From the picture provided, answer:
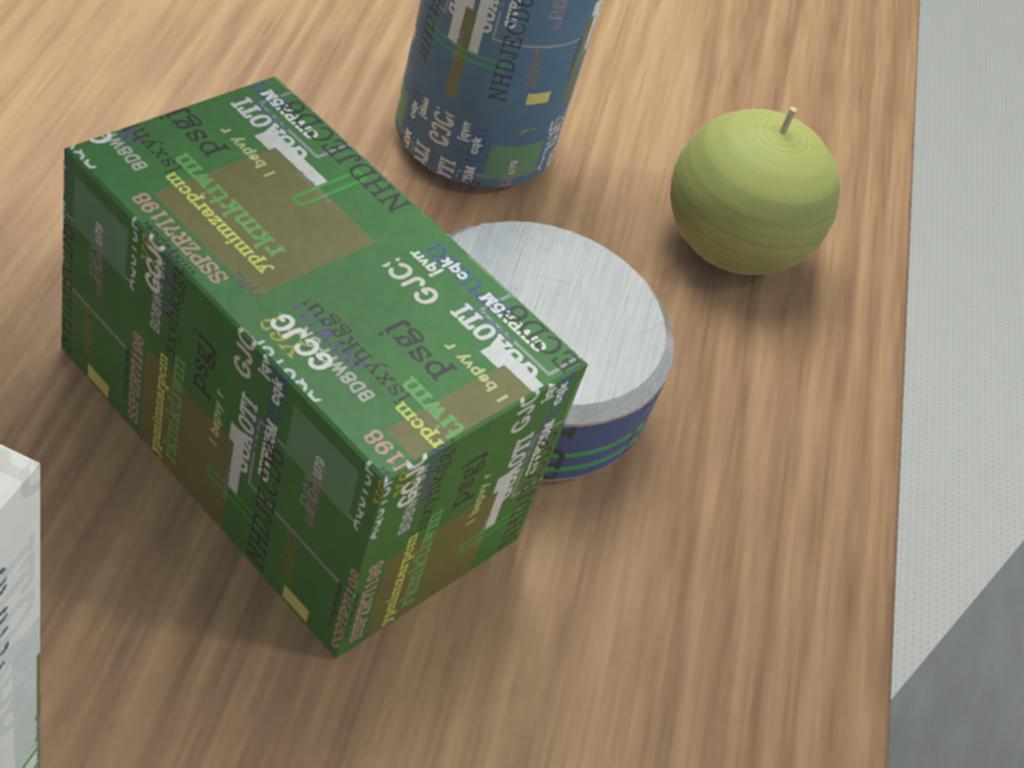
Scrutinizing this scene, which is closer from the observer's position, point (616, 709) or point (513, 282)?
point (616, 709)

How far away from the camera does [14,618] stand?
198 millimetres

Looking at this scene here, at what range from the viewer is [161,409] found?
40.2 cm

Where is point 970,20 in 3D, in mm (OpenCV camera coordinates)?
(813, -644, 2595)

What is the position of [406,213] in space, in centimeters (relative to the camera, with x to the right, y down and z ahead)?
(-2.8, -4.6, 39.3)

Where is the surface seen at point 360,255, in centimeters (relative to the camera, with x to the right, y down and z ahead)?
(-3.9, -3.3, 37.8)

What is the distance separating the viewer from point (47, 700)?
36.2 cm

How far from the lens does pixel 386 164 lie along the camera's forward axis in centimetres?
52.7

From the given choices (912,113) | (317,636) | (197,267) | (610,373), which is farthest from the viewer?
(912,113)

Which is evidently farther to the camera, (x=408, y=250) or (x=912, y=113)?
(x=912, y=113)

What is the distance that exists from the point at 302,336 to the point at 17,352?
122 mm

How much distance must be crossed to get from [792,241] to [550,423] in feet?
0.520

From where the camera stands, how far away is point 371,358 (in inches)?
13.98

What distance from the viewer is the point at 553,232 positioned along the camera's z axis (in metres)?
0.470

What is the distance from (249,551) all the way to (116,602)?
0.037 metres

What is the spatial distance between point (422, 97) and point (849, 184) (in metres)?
0.185

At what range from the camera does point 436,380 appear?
35.5 cm

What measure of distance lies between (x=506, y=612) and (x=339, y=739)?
63mm

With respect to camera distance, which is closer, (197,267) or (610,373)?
(197,267)

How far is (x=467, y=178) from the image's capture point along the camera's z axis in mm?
520

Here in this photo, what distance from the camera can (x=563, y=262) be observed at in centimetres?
46.1

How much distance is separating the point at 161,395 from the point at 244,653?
0.074m

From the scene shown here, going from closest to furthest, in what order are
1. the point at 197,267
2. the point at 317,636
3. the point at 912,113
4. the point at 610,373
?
the point at 197,267, the point at 317,636, the point at 610,373, the point at 912,113
